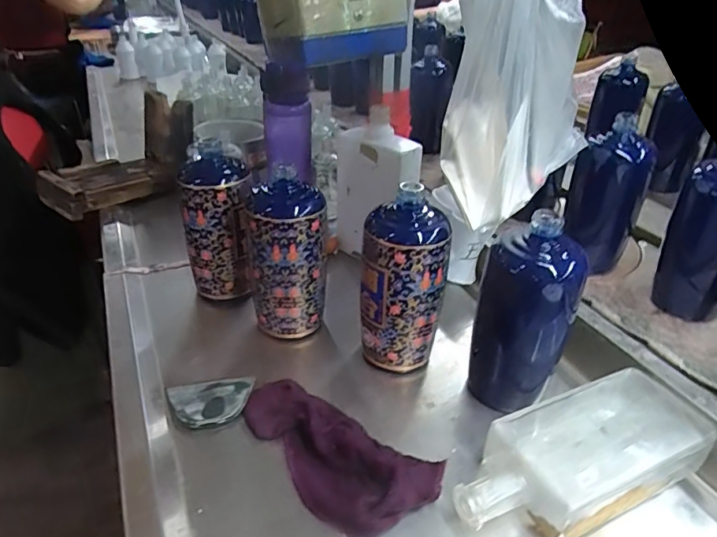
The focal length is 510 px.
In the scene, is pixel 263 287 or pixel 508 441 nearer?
pixel 508 441

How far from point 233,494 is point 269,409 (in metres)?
0.08

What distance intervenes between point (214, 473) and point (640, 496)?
0.34 m

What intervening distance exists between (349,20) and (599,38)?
199.7 centimetres

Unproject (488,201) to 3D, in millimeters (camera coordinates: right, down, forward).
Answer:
(122, -62, 477)

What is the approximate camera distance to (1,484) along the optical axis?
1.08 metres

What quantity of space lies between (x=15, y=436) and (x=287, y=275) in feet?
3.50

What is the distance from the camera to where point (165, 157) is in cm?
91.3

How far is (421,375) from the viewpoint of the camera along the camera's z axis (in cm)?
53.4

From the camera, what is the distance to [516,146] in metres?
0.49

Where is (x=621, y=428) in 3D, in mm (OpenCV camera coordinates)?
(215, 131, 418)

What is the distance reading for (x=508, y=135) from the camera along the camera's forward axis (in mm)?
461

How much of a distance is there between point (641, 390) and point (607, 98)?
0.65 meters

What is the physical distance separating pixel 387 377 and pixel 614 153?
368mm

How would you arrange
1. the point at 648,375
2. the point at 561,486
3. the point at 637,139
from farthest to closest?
the point at 637,139, the point at 648,375, the point at 561,486

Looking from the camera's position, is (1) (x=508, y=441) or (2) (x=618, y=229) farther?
(2) (x=618, y=229)

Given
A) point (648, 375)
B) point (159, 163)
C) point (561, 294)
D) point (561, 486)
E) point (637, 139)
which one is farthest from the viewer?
point (159, 163)

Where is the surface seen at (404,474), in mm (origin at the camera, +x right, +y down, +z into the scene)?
(35, 155, 385)

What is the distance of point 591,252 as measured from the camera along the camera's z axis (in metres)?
0.65

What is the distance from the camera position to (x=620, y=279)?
0.65m

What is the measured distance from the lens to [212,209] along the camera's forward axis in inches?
21.60

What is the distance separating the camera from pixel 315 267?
0.52m
